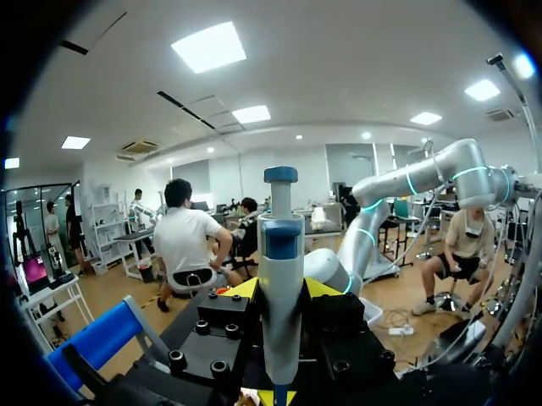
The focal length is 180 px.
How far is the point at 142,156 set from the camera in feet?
11.82

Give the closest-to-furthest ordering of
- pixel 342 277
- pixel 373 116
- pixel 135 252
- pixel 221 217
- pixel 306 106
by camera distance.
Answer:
pixel 342 277
pixel 135 252
pixel 306 106
pixel 373 116
pixel 221 217

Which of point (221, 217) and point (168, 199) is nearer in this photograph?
point (168, 199)

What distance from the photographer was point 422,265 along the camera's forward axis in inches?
79.13

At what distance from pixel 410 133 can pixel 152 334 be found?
5541 millimetres

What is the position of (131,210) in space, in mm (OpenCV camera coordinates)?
(-2239, -24, 2040)

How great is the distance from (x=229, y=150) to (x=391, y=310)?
5.11 m

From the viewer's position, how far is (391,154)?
4.98 metres

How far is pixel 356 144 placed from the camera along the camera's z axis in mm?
5060

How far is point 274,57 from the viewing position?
1.38 m

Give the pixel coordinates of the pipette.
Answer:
(281, 255)

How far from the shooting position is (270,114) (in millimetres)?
3020

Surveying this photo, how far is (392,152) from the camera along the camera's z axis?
4.97 meters

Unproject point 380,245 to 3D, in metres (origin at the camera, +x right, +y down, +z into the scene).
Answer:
(1.930, 0.652, 3.027)

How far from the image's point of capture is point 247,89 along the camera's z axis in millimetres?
2013

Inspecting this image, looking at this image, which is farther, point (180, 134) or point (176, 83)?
point (180, 134)

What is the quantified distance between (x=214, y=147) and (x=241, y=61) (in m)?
3.10

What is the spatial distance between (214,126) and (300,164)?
2.83 m
